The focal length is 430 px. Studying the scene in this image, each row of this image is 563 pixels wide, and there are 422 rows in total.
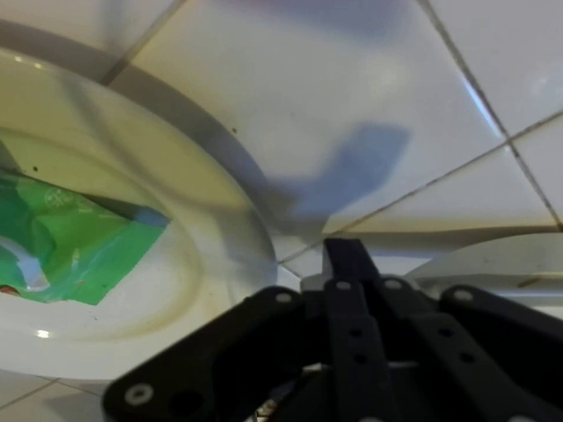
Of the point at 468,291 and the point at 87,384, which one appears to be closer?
the point at 468,291

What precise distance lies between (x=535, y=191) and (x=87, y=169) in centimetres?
17.2

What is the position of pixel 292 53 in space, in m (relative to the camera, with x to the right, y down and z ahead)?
(0.003, -0.048, 0.131)

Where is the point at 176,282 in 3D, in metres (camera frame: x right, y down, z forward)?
(-0.049, 0.033, 0.198)

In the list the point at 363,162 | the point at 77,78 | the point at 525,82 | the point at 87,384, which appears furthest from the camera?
the point at 87,384

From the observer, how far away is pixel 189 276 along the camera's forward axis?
193 mm

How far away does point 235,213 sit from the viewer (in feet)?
0.503

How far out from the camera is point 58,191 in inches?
6.10

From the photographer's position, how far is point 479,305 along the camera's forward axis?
0.116 m

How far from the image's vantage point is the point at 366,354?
0.297 feet

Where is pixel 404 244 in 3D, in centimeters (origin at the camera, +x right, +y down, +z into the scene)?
(5.6, 1.5, 19.8)

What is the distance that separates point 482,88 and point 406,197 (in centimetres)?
5.1

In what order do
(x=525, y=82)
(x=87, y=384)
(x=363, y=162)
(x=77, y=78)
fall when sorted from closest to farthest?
(x=77, y=78) < (x=525, y=82) < (x=363, y=162) < (x=87, y=384)

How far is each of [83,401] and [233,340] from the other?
305mm

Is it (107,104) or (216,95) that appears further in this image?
(216,95)

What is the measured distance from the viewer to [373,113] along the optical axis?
0.147 m

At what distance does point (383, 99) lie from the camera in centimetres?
14.4

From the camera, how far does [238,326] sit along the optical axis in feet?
0.349

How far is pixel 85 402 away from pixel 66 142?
11.20 inches

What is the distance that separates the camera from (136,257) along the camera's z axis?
175 mm

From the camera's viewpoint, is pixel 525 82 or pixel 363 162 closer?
pixel 525 82

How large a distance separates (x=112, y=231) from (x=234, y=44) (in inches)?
3.07

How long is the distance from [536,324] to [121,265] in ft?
0.488
